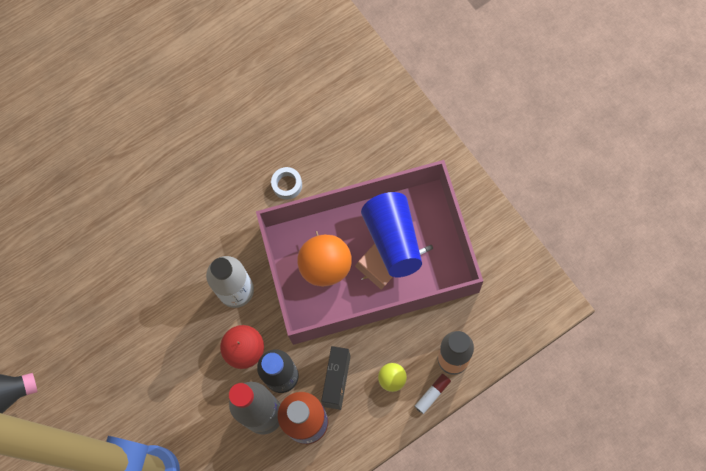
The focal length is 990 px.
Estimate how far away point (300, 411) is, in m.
1.358
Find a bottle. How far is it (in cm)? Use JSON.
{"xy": [254, 407], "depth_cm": 132.1}
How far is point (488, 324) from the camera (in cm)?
152.1
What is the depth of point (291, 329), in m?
1.502
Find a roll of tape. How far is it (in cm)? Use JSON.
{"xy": [282, 174], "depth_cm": 159.1}
